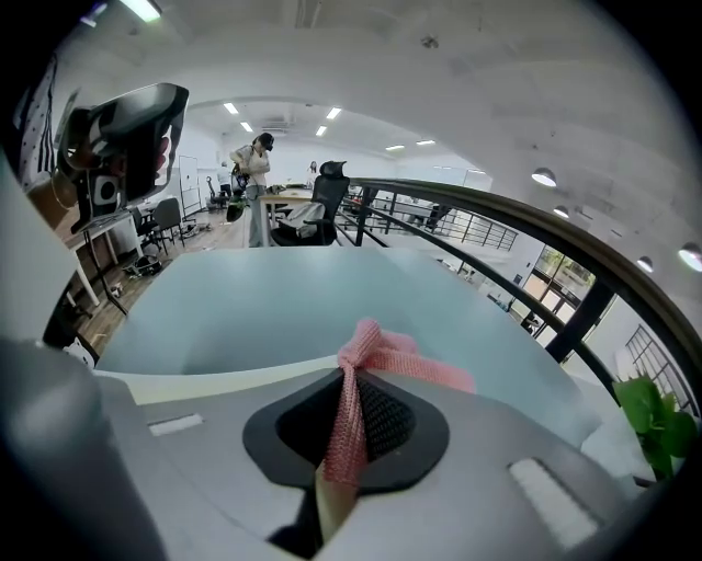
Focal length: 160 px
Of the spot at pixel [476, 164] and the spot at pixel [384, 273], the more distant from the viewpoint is the spot at pixel [476, 164].
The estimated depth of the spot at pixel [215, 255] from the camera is 0.36 m.
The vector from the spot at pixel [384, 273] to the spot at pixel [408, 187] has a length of 0.60 m.
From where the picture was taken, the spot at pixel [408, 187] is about 0.74 m away.
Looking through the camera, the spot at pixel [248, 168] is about 1.55 m away.
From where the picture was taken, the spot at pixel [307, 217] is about 1.45 m away.
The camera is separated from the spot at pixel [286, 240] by 1.39 m.
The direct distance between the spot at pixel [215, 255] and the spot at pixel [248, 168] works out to 1.98 m.
